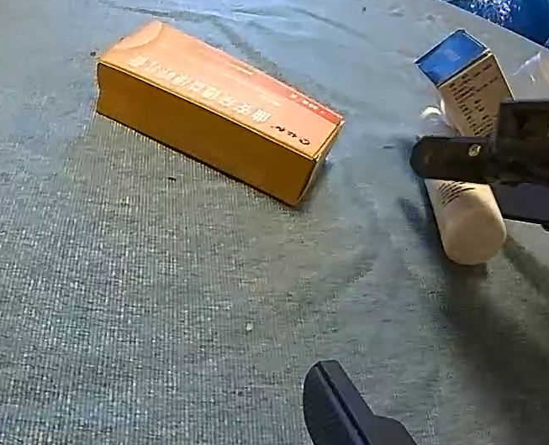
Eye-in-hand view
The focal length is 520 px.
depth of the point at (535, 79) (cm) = 25.8
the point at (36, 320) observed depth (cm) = 13.5
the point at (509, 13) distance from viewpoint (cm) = 80.6
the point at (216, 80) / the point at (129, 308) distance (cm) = 11.0
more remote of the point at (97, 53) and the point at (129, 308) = point at (97, 53)
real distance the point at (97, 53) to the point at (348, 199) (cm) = 15.0
